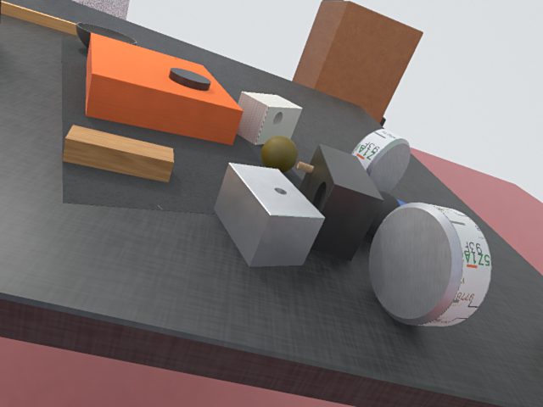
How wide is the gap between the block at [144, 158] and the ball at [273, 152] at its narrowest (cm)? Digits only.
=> 11.4
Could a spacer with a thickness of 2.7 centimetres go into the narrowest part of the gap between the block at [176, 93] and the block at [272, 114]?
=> no
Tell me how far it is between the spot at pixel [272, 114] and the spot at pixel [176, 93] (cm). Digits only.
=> 13.6
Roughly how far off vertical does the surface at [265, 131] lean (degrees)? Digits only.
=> 0
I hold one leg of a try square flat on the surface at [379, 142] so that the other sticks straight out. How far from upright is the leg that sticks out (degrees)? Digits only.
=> 41
